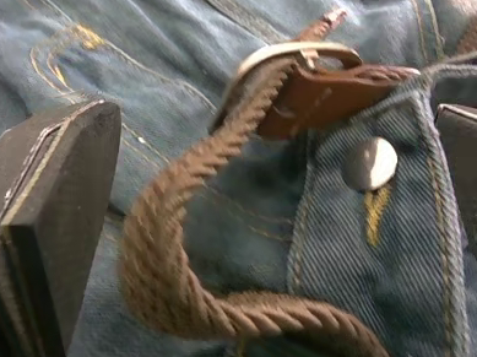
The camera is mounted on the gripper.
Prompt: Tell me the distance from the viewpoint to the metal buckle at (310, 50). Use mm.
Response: 153 mm

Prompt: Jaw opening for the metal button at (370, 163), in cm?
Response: 1.8 cm

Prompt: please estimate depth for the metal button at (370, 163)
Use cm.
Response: 14.4 cm

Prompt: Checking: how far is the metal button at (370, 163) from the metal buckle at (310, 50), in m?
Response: 0.040 m

